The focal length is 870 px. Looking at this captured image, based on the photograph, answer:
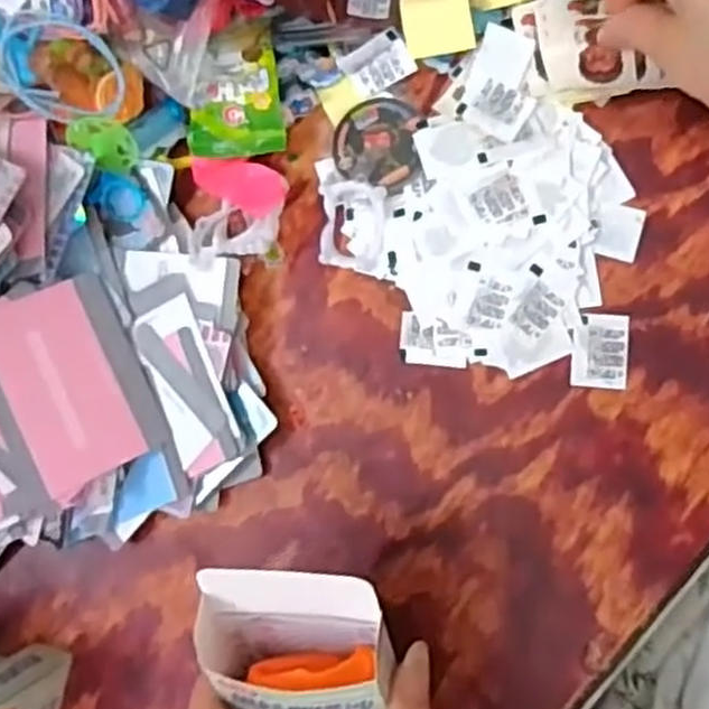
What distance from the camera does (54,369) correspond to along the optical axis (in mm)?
408

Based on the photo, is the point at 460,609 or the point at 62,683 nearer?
the point at 460,609

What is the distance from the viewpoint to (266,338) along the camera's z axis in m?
0.419

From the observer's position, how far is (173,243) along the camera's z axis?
41.6cm

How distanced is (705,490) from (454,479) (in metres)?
0.107

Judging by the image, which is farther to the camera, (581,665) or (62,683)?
(62,683)

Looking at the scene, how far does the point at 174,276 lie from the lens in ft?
1.345

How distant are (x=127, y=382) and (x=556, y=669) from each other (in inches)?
8.93

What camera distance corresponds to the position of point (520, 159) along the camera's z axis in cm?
37.8

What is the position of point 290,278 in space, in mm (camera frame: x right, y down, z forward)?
(-30, -37, 417)

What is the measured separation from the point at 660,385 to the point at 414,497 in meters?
0.119

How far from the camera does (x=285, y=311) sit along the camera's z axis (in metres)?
0.418

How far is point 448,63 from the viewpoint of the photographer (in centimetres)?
39.6

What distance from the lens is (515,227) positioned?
0.379m

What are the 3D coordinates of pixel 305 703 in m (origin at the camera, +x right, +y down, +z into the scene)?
(-0.016, 0.123, 0.332)

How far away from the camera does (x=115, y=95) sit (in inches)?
15.80

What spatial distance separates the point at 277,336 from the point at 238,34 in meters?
0.143

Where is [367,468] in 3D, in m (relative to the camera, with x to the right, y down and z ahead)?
(0.007, 0.051, 0.407)

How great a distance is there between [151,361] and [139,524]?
77mm

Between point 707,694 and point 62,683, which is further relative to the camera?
point 62,683

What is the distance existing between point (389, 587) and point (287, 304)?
0.448 feet
